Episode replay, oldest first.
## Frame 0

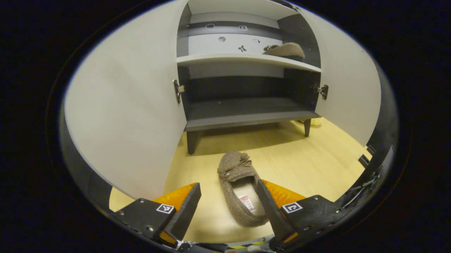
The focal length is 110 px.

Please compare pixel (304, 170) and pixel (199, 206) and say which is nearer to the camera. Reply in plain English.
For pixel (304, 170) versus pixel (199, 206), closer to the camera is pixel (199, 206).
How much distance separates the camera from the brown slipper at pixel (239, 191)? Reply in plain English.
In this image, the depth of the brown slipper at pixel (239, 191) is roughly 209 mm.
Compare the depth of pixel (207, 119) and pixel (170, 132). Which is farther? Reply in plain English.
In terms of distance to the camera, between pixel (207, 119) and pixel (170, 132) the larger belongs to pixel (207, 119).
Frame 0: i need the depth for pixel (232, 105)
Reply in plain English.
The z-distance from the camera to pixel (232, 105) is 392 mm.
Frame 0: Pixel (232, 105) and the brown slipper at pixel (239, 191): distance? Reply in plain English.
The actual distance between pixel (232, 105) and the brown slipper at pixel (239, 191) is close to 308 mm.
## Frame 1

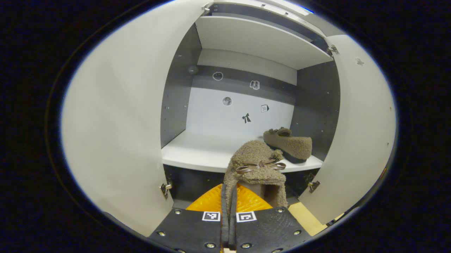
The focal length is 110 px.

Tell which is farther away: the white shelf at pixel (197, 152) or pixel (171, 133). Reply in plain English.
Of the pair the white shelf at pixel (197, 152) and pixel (171, 133), the one farther out is pixel (171, 133).
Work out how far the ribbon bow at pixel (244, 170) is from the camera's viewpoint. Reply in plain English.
The depth of the ribbon bow at pixel (244, 170) is 123 mm.
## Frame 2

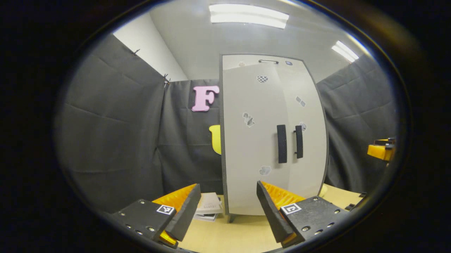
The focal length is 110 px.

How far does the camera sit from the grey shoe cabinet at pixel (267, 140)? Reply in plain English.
Looking through the camera, the grey shoe cabinet at pixel (267, 140) is about 431 mm away.
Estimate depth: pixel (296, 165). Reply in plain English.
The distance from the camera to pixel (296, 165) comes out to 398 mm.
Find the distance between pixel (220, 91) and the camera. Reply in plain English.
The distance from the camera to pixel (220, 91) is 506 mm.
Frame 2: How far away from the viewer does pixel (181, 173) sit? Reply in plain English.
Pixel (181, 173) appears at a camera distance of 1001 mm.
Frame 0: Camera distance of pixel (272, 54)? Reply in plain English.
The distance from the camera to pixel (272, 54) is 317 mm.
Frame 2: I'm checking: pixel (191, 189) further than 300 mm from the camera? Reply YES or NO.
NO
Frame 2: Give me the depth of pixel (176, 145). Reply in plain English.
Pixel (176, 145) appears at a camera distance of 1060 mm.
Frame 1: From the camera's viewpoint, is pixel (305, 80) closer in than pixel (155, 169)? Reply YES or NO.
NO
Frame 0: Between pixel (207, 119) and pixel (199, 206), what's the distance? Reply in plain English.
Between pixel (207, 119) and pixel (199, 206), the distance is 243 mm.
